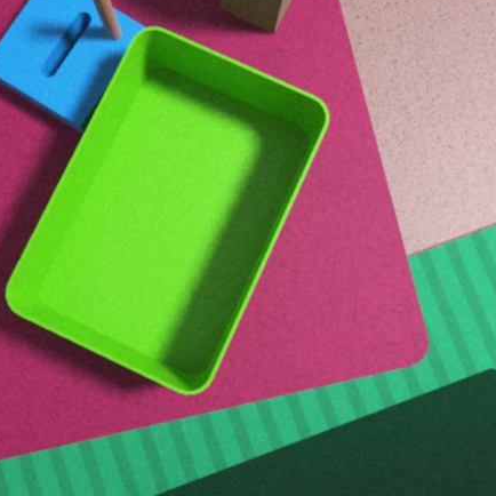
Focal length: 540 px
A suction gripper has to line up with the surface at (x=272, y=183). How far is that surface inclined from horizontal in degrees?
0
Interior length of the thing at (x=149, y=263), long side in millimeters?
179
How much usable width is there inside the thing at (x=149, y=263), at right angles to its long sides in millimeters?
121
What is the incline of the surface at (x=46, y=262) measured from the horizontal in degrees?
89
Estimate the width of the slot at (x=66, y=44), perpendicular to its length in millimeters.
10
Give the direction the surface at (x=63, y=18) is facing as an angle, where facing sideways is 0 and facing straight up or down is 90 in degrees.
90
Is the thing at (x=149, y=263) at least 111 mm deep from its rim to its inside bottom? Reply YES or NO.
NO
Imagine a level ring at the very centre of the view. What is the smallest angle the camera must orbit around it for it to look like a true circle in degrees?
6
